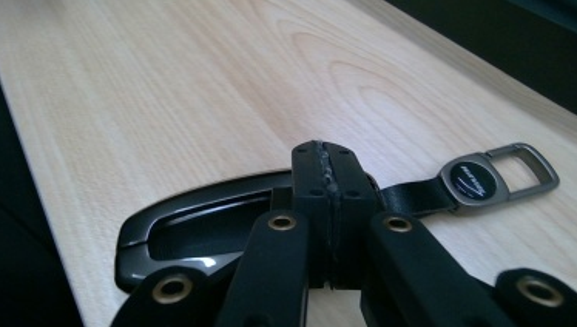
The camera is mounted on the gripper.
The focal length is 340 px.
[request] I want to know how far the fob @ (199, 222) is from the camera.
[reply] I'd say 9.8 cm.
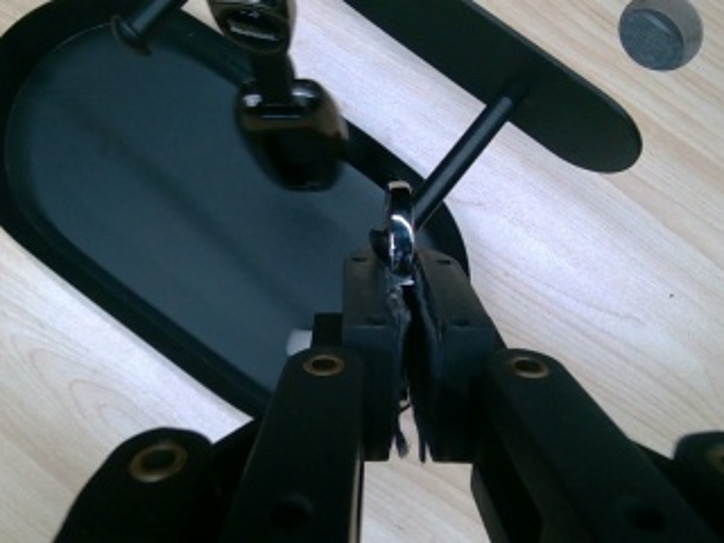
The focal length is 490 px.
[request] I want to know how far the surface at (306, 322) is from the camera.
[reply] I'd say 27.8 cm.
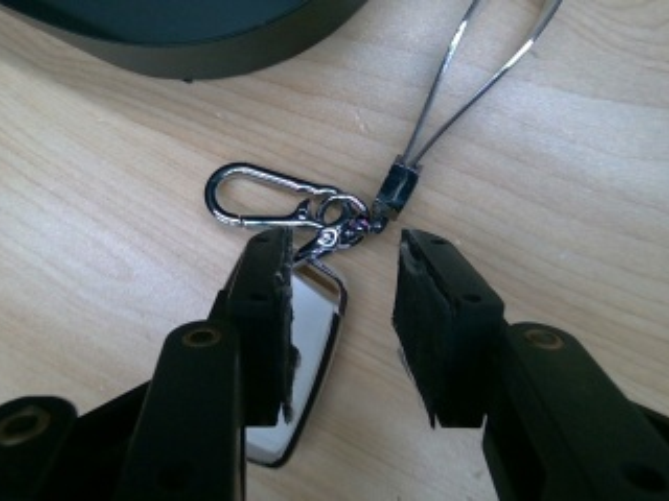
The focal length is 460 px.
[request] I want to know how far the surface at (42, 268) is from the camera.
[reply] I'd say 15.1 cm.
